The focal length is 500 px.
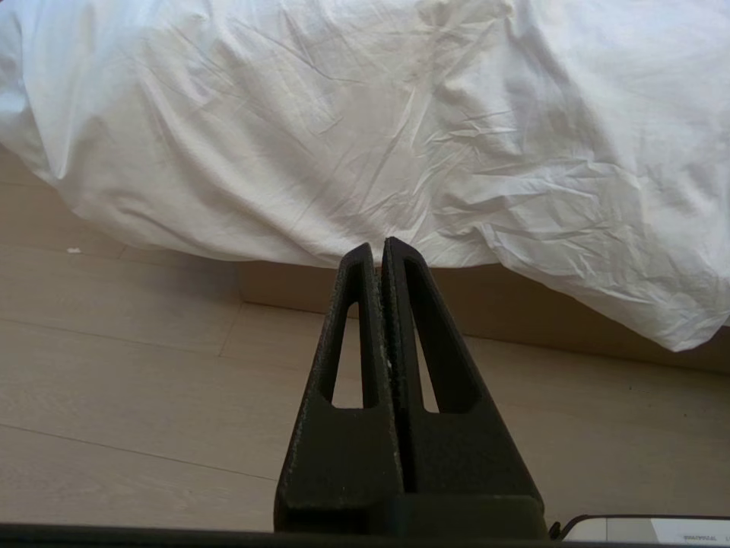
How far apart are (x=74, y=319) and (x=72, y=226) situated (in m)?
0.297

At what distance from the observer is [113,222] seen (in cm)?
64.4

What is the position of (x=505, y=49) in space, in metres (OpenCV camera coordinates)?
(0.140, -0.225, 0.510)

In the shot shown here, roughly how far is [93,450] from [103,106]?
53.3 centimetres

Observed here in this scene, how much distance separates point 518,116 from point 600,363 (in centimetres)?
58.3

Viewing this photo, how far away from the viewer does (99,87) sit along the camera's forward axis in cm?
55.1

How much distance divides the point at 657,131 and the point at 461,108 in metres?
0.183

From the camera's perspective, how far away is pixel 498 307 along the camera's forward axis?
87.8cm

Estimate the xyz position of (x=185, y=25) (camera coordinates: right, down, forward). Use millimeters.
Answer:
(-194, -267, 528)

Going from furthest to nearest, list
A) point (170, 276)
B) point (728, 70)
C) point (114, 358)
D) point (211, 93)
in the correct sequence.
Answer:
point (170, 276)
point (114, 358)
point (211, 93)
point (728, 70)

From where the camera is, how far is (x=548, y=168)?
0.519 meters

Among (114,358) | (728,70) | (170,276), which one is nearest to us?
(728,70)

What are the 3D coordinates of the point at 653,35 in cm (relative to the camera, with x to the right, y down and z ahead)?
(26.0, -21.5, 46.6)

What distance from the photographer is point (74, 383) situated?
2.765 ft

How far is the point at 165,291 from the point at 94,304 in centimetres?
14.0

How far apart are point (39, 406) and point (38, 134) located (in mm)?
476

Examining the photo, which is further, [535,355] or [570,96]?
[535,355]

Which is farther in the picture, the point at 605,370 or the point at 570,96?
the point at 605,370

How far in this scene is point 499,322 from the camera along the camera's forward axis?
2.984ft

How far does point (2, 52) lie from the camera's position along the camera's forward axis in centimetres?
60.7

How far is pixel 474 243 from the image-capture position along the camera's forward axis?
2.037 ft

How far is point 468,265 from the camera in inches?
25.63

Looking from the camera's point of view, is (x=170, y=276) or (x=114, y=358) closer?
(x=114, y=358)
